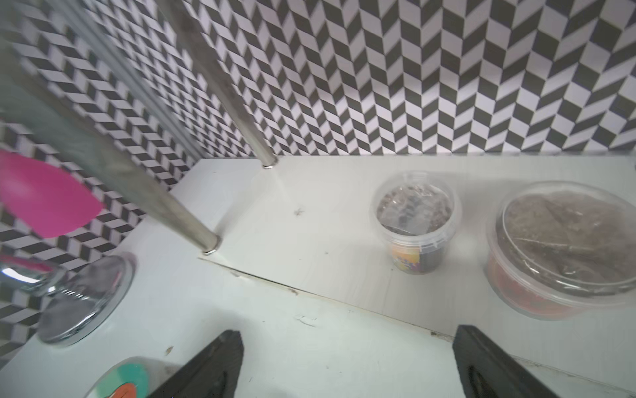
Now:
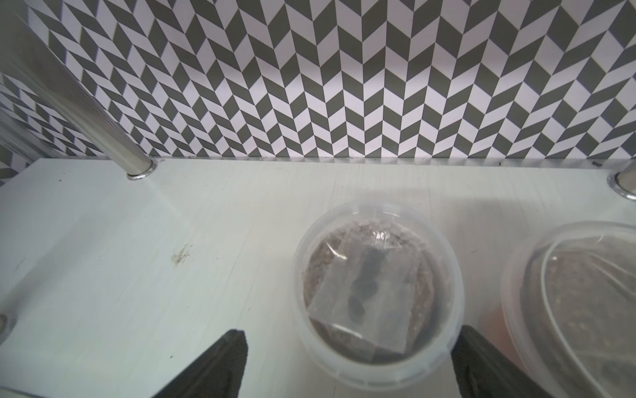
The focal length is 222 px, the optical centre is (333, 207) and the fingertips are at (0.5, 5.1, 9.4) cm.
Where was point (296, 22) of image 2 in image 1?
[372, 57]
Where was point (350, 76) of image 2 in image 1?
[411, 90]
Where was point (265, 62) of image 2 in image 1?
[349, 86]
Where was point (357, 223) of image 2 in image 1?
[406, 184]
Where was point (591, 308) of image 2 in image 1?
[531, 222]
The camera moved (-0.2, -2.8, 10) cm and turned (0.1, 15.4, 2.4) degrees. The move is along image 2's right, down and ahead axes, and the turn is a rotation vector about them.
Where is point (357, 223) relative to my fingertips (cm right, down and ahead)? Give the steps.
In image 1: (406, 184)
Lens distortion: small
With the camera's turn undone = (406, 184) rotated by (-0.1, -15.4, -2.4) degrees = (343, 184)
Disparity in y = 184 - 223 = -39 px
Pixels from centre = 184 - 207 = -23 px
Depth = (focal length * move down - pixels from centre * move ahead) / disparity = (222 * (-2.8) - (-23) * 10) / (-39) = (-621.6 - (-230)) / (-39) = -391.6 / (-39) = 10.0 cm
Right of the camera = (x - centre x) * depth / focal length = (357 - 333) * 10.0 / 222 = 1.1 cm
Down from the camera = (y - centre y) * depth / focal length = (223 - 207) * 10.0 / 222 = 0.7 cm
From the fingertips = (right, down, depth) - fingertips = (1.1, 0.7, 10.0) - (0.5, 5.1, 9.4) = (0.6, -4.4, 0.6) cm
Between the fingers? no
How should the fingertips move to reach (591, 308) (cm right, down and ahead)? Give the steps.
In image 1: (531, 222)
Lens distortion: small
With the camera's turn undone = (531, 222) rotated by (-0.1, -15.4, -2.4) degrees = (443, 214)
Disparity in x = 443 - 591 = -148 px
Pixels from centre = 443 - 333 = 110 px
Depth = (focal length * move right - pixels from centre * move ahead) / disparity = (222 * (-0.2) - 110 * 10) / (-148) = (-44.4 - 1100) / (-148) = -1144.4 / (-148) = 7.7 cm
Right of the camera ≈ 9.0 cm
Down from the camera ≈ 3.3 cm
From the fingertips = (right, down, depth) - fingertips = (9.0, 3.3, 7.7) - (0.5, 5.1, 9.4) = (8.5, -1.8, -1.7) cm
Between the fingers? no
